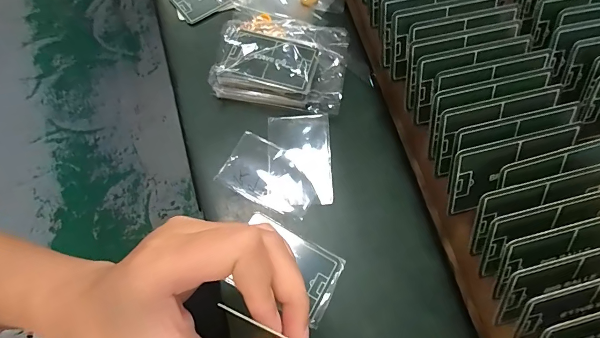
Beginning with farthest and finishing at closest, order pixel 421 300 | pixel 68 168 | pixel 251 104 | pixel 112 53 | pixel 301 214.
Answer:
pixel 112 53
pixel 68 168
pixel 251 104
pixel 301 214
pixel 421 300

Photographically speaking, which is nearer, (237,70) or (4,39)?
(237,70)

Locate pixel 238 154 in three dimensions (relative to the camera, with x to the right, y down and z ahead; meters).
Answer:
(-0.057, -0.013, 0.327)

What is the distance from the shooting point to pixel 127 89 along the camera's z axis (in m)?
1.25

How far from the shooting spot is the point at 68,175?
1.17m

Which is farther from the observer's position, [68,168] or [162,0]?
[68,168]

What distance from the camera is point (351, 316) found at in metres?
0.28

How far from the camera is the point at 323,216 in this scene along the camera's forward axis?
310mm

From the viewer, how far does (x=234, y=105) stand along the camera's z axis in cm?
34.6

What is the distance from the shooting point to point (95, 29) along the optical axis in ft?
4.50

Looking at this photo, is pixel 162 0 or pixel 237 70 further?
pixel 162 0

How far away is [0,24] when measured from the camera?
4.709 feet

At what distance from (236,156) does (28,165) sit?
117.5cm

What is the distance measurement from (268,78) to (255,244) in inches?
8.60

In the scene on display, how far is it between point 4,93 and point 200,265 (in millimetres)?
1546

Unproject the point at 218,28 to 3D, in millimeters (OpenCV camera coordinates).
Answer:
(-89, -154, 385)

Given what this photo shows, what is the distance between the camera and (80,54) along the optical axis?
133.8cm

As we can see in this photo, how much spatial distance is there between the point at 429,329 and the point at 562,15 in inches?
9.72

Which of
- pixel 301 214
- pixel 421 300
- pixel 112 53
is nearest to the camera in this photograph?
pixel 421 300

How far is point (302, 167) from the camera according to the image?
32.5cm

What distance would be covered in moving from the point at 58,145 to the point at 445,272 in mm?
1311

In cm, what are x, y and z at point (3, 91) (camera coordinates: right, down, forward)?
(-105.9, -27.7, 126.4)

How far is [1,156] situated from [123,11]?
683mm
